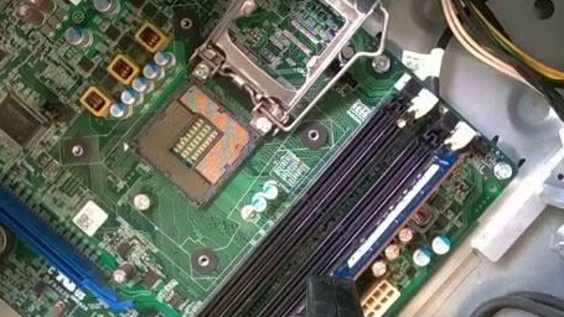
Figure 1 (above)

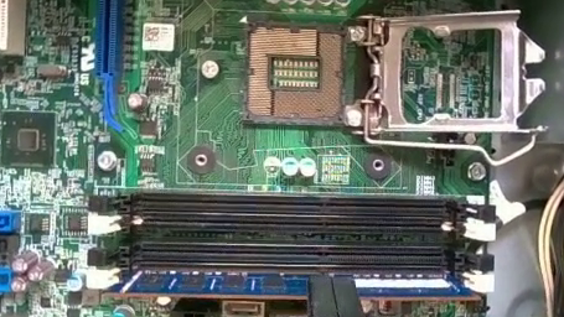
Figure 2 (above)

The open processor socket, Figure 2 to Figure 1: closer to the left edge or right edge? left edge
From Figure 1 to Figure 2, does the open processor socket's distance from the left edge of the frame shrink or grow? grow
